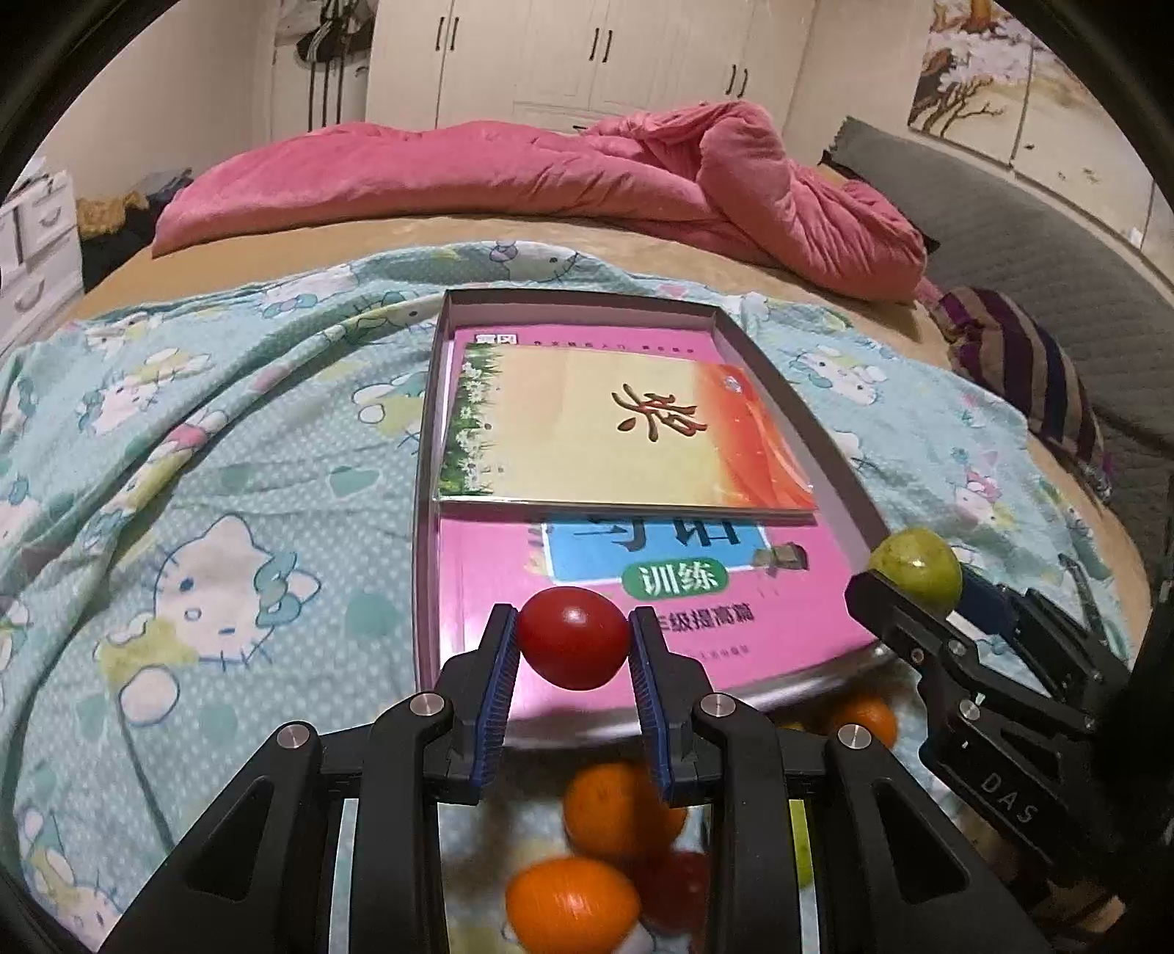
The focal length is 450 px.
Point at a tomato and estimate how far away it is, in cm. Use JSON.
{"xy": [572, 634], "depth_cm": 10.4}
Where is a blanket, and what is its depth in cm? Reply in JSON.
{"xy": [706, 177], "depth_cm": 56.2}
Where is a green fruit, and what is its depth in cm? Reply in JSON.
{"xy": [915, 558], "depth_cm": 13.1}
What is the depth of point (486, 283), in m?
0.377
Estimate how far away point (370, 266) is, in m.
0.341
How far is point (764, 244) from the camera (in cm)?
59.6
